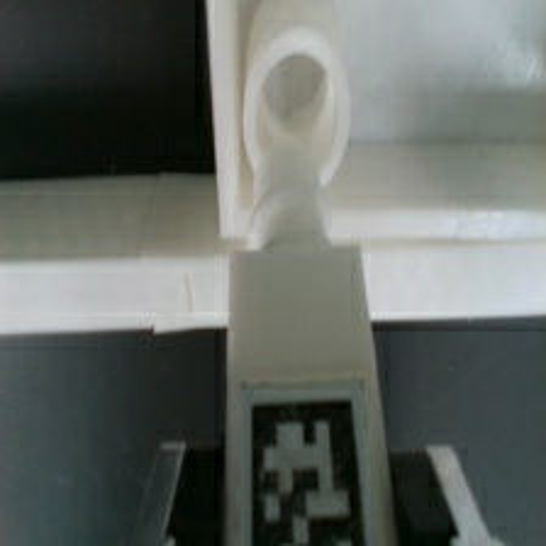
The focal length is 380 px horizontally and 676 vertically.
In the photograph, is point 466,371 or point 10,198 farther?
point 466,371

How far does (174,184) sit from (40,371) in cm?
11.3

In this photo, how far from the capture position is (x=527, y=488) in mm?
260

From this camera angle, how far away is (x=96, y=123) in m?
0.15

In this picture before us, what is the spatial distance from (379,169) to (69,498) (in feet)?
0.78

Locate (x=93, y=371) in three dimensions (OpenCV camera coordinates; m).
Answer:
(-0.100, 0.032, 0.211)

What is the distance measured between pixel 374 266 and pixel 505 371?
4.63 inches

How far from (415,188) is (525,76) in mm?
49

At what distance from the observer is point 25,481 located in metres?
0.25

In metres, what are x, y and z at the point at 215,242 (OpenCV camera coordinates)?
(-0.023, -0.006, 0.145)

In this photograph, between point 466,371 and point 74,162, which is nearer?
point 74,162

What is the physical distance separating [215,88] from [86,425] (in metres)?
0.16

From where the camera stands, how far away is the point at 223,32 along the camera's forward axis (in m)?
0.12

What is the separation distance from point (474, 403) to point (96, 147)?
0.693 ft

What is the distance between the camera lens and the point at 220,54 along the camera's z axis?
120 millimetres

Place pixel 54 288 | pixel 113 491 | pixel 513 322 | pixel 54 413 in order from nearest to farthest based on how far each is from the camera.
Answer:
pixel 54 288
pixel 513 322
pixel 54 413
pixel 113 491

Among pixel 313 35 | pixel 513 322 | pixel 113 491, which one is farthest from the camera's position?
pixel 113 491

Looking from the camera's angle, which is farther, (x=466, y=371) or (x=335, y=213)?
(x=466, y=371)

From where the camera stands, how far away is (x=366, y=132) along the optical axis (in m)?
0.15

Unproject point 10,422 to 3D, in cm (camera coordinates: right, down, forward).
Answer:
(-15.7, 5.1, 22.8)

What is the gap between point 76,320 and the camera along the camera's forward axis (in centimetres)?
15.2

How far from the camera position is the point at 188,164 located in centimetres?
16.1

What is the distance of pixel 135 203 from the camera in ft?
0.51
